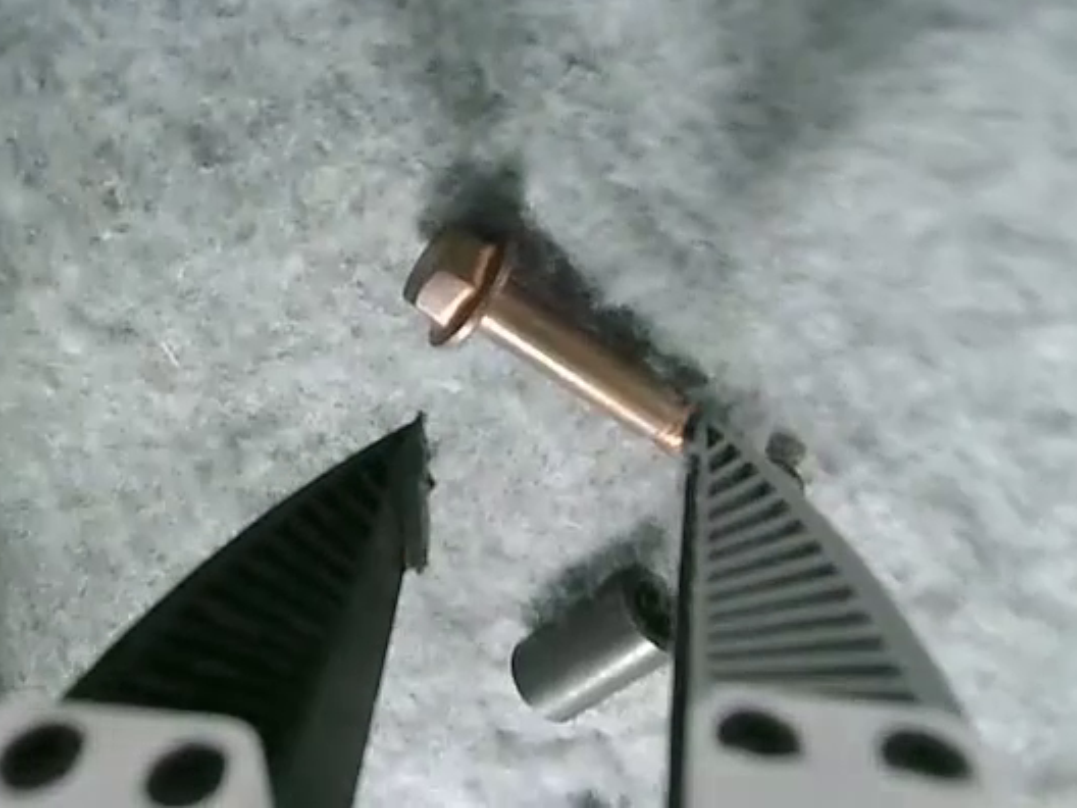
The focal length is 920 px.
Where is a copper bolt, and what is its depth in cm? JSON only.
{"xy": [547, 339], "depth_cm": 14.4}
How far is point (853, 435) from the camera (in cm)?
14.9
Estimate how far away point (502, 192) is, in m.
0.139
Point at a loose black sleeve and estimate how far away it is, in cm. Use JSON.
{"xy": [588, 643], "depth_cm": 17.2}
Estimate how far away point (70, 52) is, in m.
0.141
